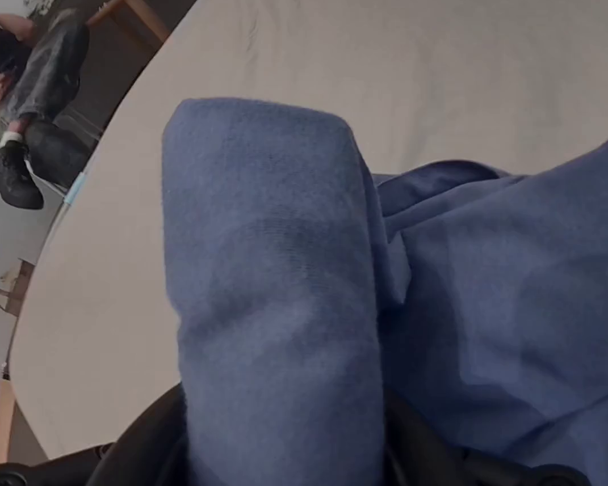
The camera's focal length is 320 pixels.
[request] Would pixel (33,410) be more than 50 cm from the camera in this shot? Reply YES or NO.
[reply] NO.
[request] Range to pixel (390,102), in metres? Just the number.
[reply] 0.194
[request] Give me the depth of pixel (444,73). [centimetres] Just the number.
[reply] 18.5
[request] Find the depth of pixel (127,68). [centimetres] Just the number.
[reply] 126.4
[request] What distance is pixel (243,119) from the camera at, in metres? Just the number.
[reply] 0.079
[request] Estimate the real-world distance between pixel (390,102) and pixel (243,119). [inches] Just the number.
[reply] 5.9
